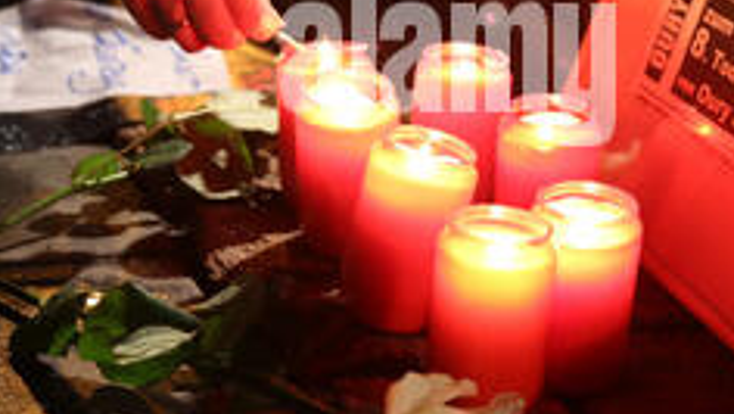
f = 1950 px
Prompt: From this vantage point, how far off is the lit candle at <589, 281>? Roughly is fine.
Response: 98 cm

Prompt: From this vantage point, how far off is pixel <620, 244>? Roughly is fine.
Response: 97 cm

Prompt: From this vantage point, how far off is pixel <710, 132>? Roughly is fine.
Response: 106 cm

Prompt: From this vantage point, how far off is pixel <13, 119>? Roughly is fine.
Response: 126 cm

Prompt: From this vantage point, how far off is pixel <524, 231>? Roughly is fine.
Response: 96 cm

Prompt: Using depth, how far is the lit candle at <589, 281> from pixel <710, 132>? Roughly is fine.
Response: 13 cm

